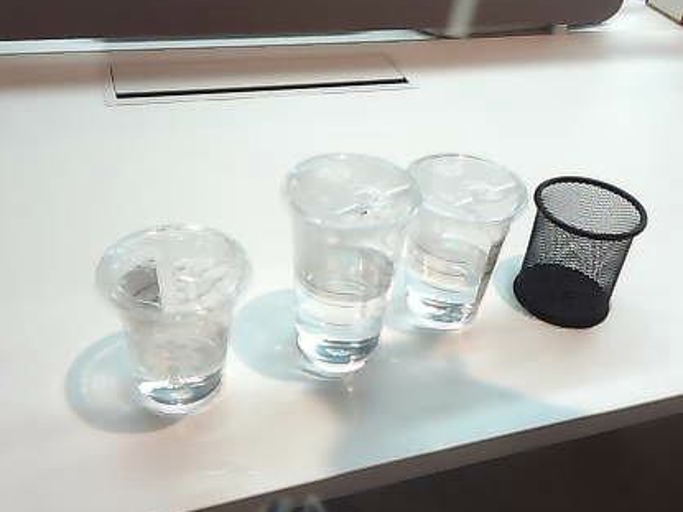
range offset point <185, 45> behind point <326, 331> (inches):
19.3
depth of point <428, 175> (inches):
22.5
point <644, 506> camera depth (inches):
54.9
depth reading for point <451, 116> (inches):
36.7
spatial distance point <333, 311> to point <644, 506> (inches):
44.2
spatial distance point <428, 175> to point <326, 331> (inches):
5.7
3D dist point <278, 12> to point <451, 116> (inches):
11.5
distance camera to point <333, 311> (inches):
20.8
